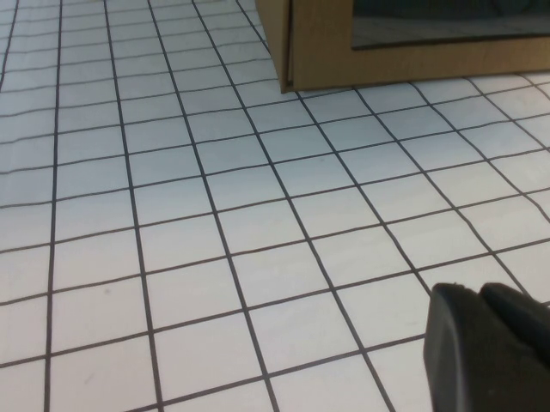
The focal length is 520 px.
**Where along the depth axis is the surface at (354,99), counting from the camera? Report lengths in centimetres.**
Somewhere near 43 cm.

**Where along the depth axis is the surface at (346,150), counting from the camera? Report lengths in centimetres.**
Somewhere near 37 cm.

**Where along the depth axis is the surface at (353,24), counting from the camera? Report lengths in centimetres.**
Somewhere near 40 cm.

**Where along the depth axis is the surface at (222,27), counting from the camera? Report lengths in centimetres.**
Somewhere near 54 cm.

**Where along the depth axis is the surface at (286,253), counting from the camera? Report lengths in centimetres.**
Somewhere near 30 cm.

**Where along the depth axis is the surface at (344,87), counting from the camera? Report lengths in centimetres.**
Somewhere near 44 cm.

